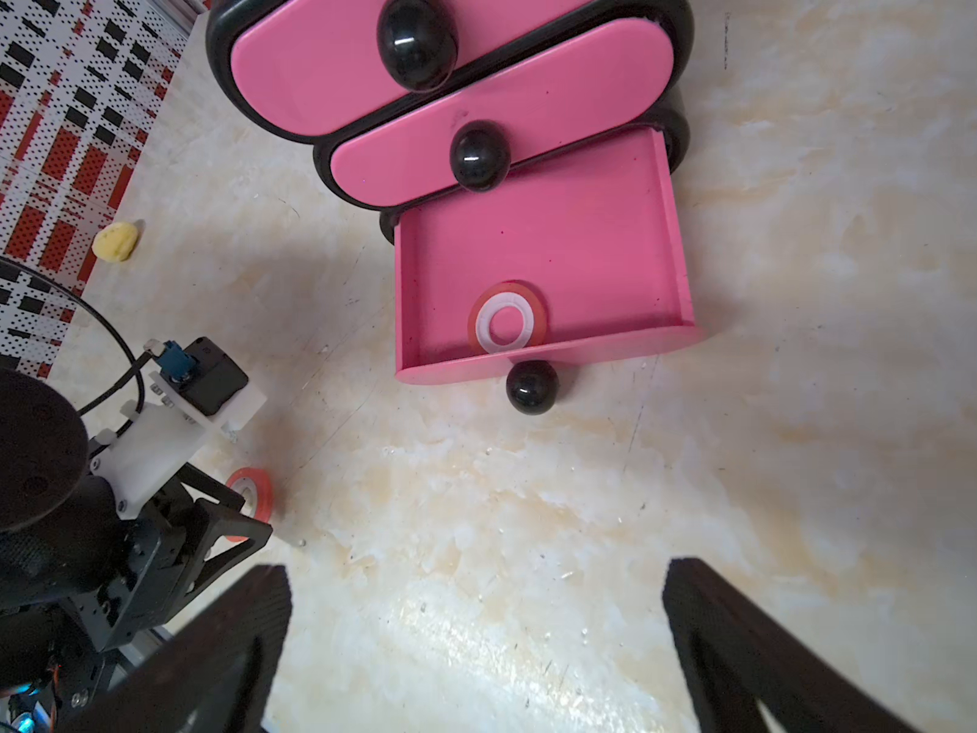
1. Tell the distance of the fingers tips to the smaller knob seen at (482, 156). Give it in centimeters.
17.7 centimeters
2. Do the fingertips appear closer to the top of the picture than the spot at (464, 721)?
yes
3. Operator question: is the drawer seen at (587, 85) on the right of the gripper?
yes
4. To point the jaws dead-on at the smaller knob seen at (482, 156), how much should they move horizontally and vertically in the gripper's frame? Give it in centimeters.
right 0.4 centimeters, up 8.2 centimeters
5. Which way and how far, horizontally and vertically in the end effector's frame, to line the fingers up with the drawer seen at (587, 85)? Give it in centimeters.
right 5.1 centimeters, up 10.9 centimeters
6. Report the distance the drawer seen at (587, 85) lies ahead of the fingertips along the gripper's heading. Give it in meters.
0.157 meters
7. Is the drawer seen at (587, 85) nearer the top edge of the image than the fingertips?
yes
